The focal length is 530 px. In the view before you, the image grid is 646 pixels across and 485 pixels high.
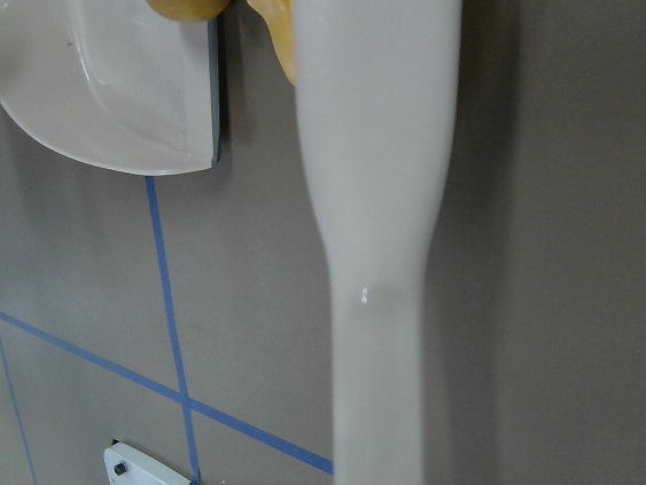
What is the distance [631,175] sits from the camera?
18.7cm

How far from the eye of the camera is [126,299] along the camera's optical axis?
44.7 cm

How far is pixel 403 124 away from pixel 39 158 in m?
0.451

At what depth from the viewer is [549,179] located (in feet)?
0.675

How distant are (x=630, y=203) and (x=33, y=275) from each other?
560 millimetres

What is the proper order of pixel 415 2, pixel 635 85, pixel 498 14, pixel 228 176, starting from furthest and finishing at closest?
pixel 228 176 > pixel 498 14 > pixel 635 85 > pixel 415 2

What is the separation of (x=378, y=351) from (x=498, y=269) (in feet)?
0.376

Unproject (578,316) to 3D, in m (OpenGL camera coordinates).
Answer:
(0.103, -0.030, -0.212)

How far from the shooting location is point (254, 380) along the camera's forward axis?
0.362 meters

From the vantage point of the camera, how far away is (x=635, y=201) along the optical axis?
18.9cm

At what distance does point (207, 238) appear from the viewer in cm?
35.5

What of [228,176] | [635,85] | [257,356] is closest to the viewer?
[635,85]

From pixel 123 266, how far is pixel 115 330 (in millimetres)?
73

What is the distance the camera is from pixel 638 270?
19.4cm

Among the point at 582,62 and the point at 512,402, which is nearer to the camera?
the point at 582,62

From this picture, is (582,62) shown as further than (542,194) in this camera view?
No

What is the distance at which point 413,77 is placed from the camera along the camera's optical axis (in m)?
0.130

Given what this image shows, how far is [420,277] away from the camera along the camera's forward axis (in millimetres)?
138

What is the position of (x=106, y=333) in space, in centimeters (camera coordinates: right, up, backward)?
(-19.8, -8.3, -48.9)

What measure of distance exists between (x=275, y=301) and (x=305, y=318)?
2.5 centimetres

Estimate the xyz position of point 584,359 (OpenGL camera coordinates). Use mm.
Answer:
(107, -47, -215)

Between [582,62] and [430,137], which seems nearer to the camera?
[430,137]

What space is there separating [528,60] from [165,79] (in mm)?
218
